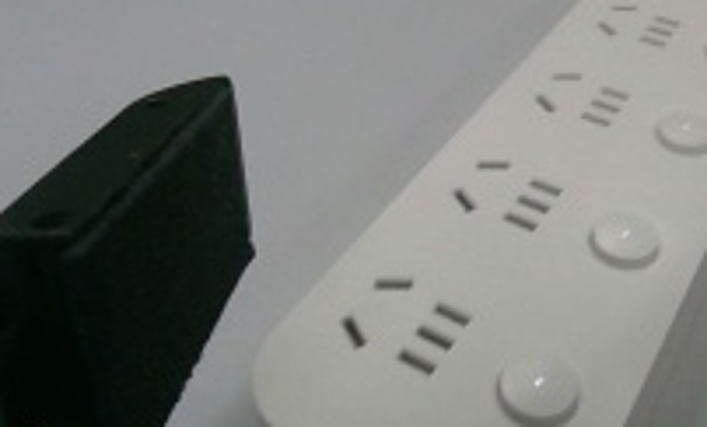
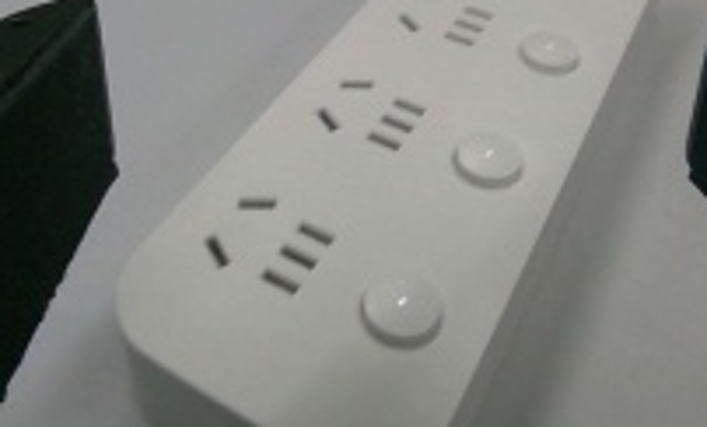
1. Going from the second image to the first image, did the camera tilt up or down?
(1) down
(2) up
2
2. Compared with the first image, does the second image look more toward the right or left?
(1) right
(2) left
1
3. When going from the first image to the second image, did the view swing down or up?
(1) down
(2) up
1
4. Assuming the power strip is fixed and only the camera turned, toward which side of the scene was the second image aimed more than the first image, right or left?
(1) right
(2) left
1
